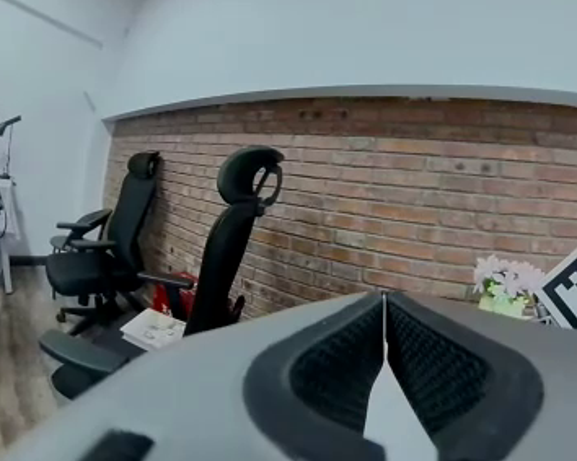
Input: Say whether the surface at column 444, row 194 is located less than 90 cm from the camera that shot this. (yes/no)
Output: Yes
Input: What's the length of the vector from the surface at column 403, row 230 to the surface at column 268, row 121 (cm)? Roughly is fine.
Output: 78 cm
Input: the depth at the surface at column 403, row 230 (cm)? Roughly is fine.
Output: 77 cm
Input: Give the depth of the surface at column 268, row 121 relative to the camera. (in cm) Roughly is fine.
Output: 110 cm
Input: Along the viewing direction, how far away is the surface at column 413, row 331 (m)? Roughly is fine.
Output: 0.08 m
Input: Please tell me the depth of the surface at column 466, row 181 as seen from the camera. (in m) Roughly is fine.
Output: 0.62 m
